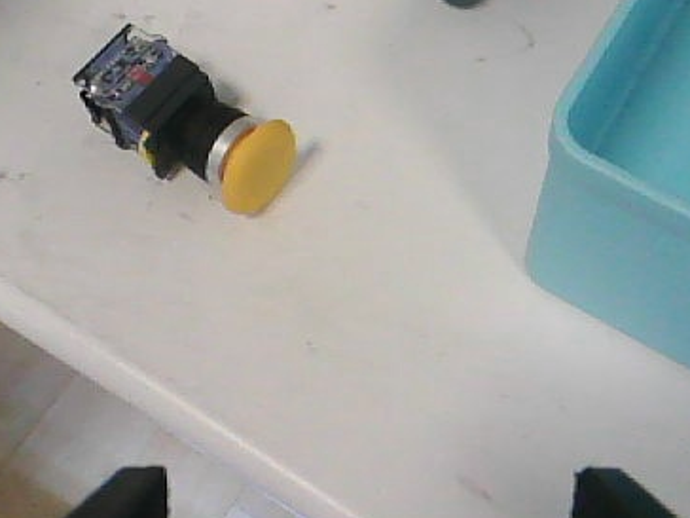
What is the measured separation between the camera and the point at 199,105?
0.35 meters

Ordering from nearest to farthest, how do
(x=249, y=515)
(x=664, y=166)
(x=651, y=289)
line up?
1. (x=651, y=289)
2. (x=664, y=166)
3. (x=249, y=515)

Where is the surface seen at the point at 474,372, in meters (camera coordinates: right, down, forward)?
(0.046, 0.041, 0.328)

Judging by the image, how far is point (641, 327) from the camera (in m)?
0.32

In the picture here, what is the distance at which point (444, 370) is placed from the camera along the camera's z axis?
1.078 feet

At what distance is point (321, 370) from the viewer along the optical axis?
328 millimetres

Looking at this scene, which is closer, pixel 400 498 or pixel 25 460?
pixel 400 498

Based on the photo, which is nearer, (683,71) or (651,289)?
(651,289)

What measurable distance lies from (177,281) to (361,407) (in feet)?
0.27

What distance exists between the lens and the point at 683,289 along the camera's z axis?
0.28 m

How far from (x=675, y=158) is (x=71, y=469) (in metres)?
0.87

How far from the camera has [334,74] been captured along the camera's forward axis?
0.38 metres

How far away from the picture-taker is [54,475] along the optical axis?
1.05 m

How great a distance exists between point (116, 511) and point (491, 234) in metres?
0.27

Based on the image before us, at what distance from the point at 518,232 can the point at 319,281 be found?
0.257 feet

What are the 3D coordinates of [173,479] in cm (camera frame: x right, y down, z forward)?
(-19.2, 24.6, 103.5)

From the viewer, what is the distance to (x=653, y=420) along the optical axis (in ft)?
1.05

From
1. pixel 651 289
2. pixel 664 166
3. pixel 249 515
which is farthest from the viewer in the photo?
pixel 249 515

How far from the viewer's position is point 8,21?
1.286 ft

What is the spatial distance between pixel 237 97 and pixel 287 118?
22 millimetres

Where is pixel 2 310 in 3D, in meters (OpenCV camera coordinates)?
(-0.123, 0.019, 0.342)

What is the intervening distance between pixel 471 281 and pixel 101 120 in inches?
6.00

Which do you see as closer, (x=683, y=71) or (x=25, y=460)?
(x=683, y=71)
